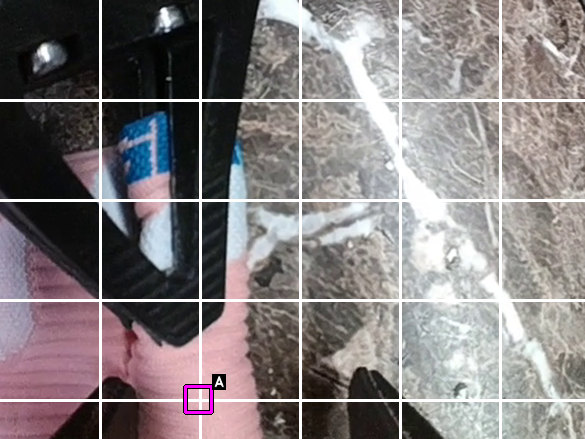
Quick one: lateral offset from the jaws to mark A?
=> That's 0.010 m to the left.
